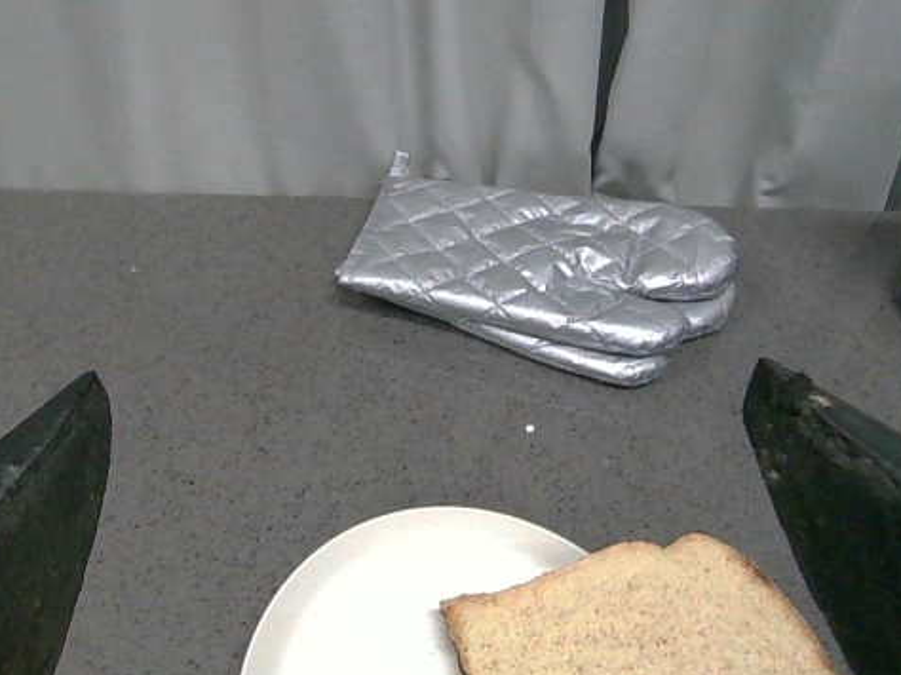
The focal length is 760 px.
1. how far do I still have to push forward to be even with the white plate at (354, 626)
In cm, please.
13.5
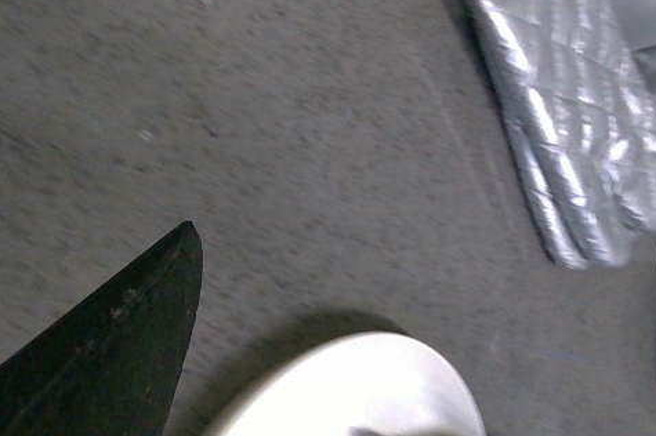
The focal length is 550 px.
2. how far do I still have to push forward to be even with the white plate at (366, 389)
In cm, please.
7.3
